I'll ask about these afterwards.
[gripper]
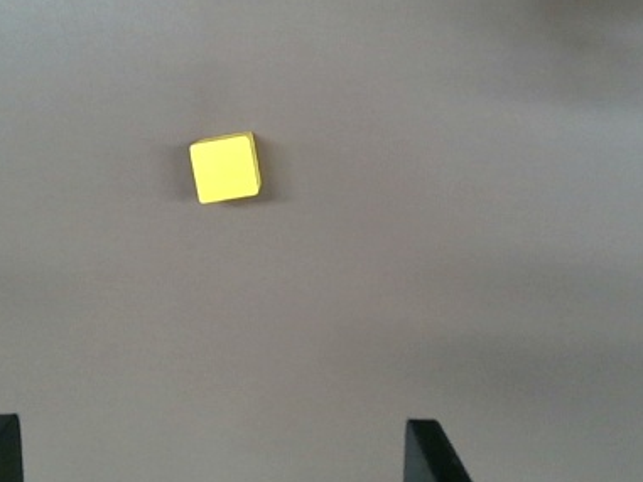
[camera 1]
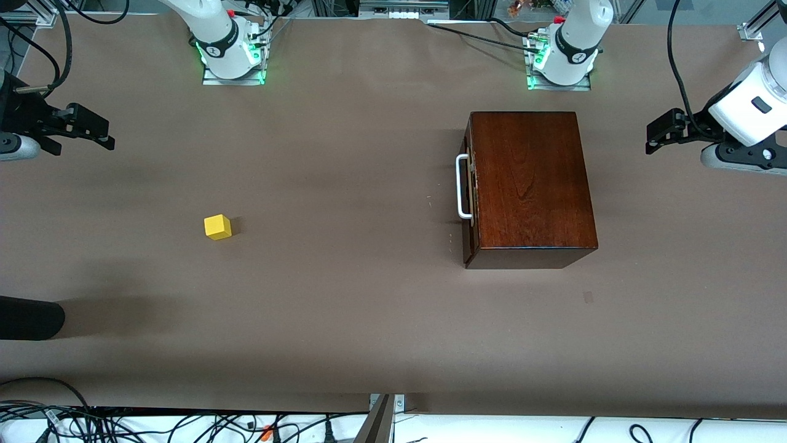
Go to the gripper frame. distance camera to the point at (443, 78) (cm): 56
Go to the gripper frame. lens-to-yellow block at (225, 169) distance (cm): 52
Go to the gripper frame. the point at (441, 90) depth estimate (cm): 56
